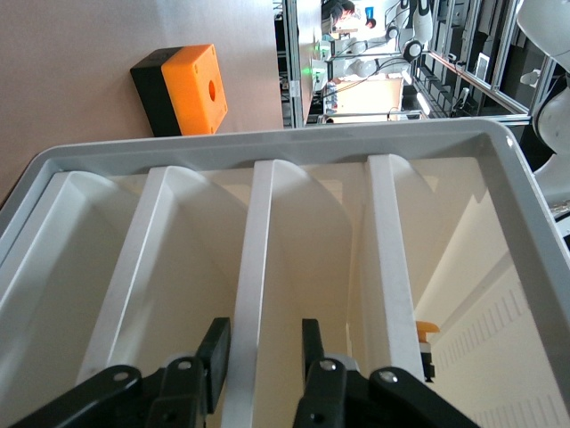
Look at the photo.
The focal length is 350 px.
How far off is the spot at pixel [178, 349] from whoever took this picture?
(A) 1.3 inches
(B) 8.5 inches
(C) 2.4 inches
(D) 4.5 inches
B
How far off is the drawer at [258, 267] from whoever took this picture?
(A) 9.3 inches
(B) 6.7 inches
B
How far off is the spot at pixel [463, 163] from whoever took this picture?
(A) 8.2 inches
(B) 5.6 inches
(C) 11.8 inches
A
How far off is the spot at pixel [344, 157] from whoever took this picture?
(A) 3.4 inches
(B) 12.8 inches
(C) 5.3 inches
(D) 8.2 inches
D
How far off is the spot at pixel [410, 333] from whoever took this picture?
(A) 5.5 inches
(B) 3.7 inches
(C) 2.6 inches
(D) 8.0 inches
A
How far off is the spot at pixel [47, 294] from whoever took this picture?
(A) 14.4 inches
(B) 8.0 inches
B
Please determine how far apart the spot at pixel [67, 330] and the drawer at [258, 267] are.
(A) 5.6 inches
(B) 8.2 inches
A
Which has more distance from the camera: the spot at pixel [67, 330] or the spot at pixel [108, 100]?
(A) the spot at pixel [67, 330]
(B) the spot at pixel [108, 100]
B
